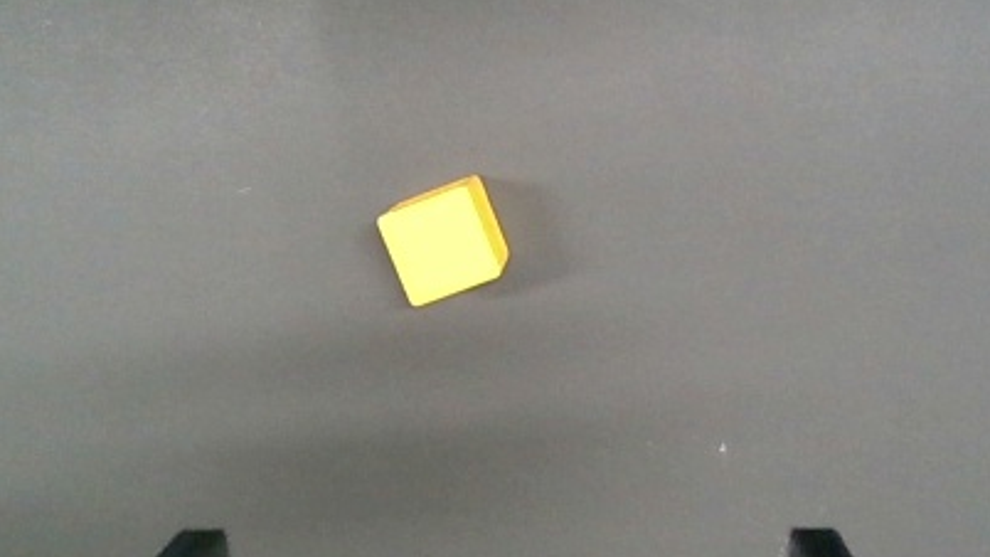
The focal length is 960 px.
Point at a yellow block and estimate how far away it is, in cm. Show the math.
Pixel: (444, 245)
Edges: (392, 262), (495, 222)
Size in the image = √((495 - 392)² + (262 - 222)²) = 110 px
Actual size ≈ 5.7 cm
Distance from the camera = focal length · actual size / size in the image = 960 · 5.7 / 110 = 49.7 cm
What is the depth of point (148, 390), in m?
0.563
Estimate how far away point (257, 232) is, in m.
0.544
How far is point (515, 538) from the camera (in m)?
0.567
